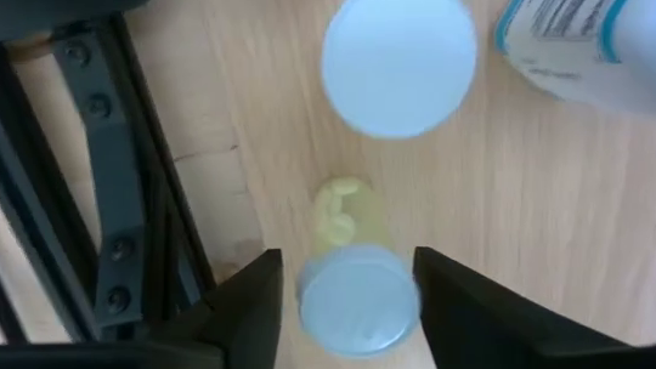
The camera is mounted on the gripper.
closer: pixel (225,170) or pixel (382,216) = pixel (382,216)
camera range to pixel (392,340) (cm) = 9
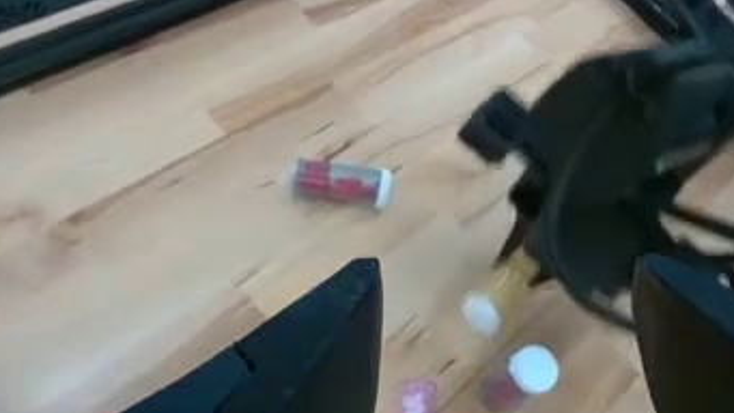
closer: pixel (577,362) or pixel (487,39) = pixel (577,362)
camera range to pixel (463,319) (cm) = 46
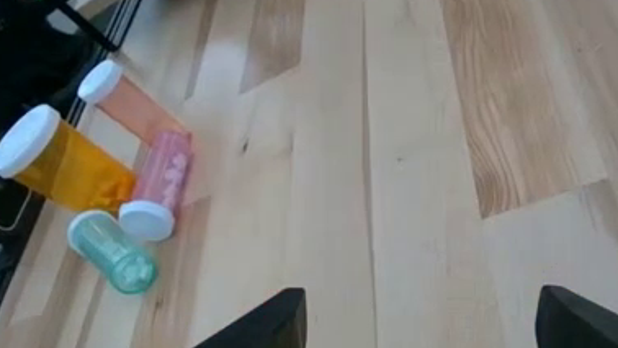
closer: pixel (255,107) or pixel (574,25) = pixel (574,25)
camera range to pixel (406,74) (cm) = 26
